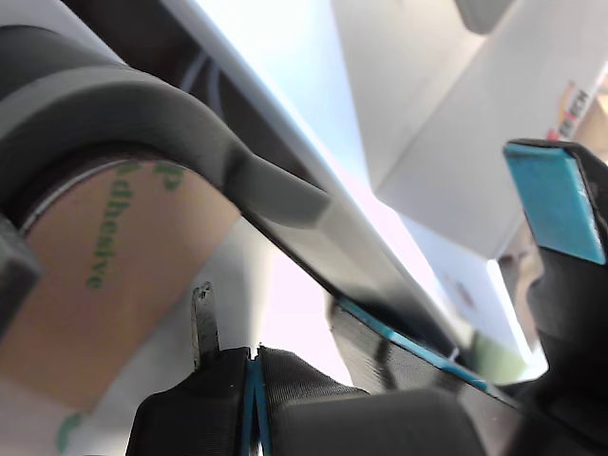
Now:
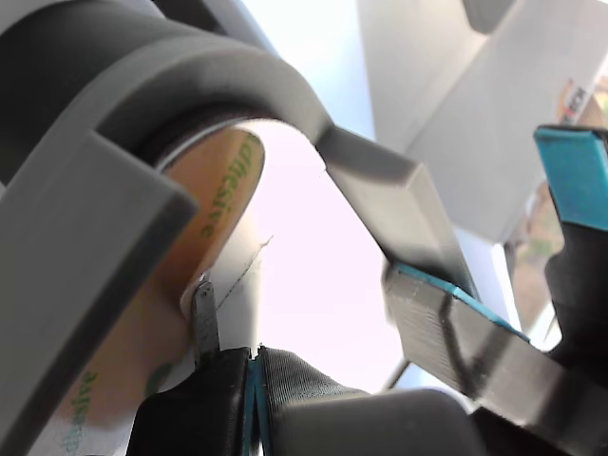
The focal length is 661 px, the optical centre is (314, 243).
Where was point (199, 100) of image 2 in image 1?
[77, 142]
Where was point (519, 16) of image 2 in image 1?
[519, 15]
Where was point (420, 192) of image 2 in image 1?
[337, 232]
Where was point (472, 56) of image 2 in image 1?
[469, 58]
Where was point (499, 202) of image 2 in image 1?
[493, 214]
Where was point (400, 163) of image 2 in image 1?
[314, 200]
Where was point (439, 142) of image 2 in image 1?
[432, 150]
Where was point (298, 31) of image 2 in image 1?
[270, 38]
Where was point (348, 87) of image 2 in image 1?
[328, 95]
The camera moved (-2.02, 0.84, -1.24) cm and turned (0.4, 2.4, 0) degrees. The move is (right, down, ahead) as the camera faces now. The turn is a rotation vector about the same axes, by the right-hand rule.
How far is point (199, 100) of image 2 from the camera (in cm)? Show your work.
In image 1: (77, 142)
Lens distortion: too large to triangulate
Depth: about 10.0 cm
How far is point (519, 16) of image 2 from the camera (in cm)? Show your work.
In image 1: (519, 15)
Lens distortion: too large to triangulate
Depth: about 35.9 cm
